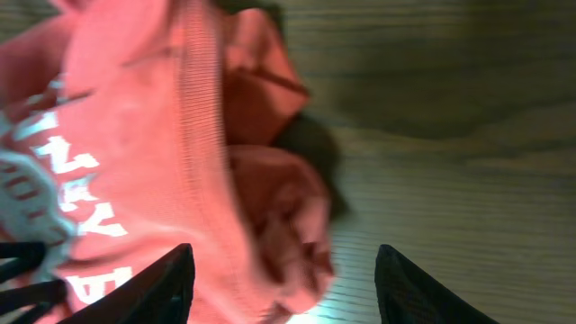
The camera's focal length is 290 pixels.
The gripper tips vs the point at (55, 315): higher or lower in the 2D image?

Higher.

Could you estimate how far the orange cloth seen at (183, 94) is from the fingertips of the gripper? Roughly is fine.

Approx. 0.09 m.

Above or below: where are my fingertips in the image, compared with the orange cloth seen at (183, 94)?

Below.

